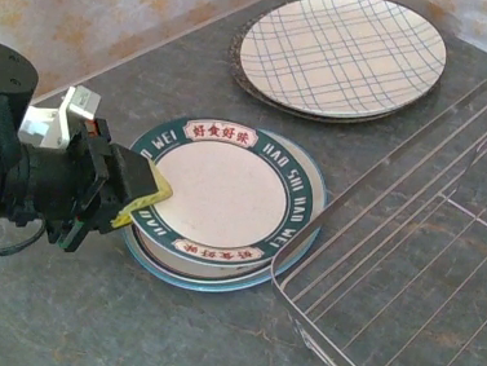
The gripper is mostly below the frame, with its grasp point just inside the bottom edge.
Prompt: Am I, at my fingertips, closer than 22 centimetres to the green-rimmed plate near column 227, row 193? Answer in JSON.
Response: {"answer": false}

